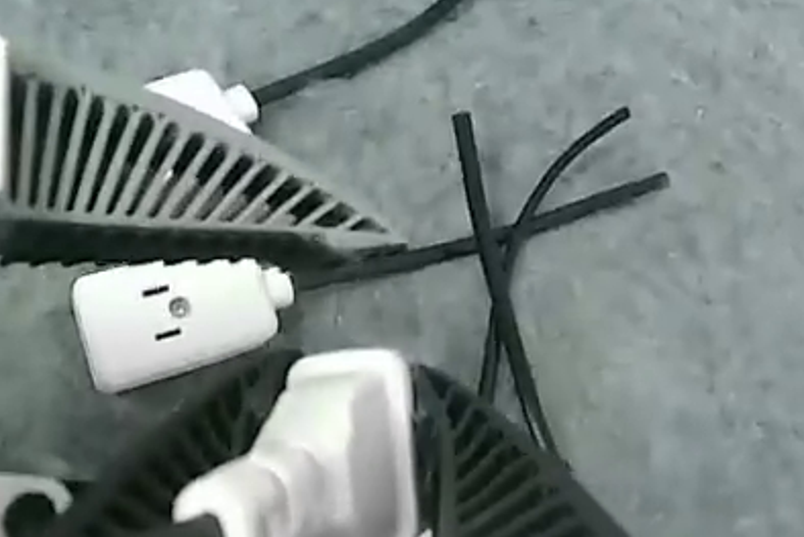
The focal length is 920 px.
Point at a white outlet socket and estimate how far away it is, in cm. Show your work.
Position in the image: (168, 325)
Opposite edges: (79, 339), (293, 285)
Span in the image = √((293 - 79)² + (339 - 285)²) = 221 px
Actual span ≈ 5.7 cm
Distance from the camera = focal length × actual span / span in the image = 920 × 5.7 / 221 = 23.7 cm
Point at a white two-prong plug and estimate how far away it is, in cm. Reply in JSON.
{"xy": [331, 458], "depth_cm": 9.4}
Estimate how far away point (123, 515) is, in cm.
9.1
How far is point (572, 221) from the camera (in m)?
0.297
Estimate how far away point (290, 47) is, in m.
0.291
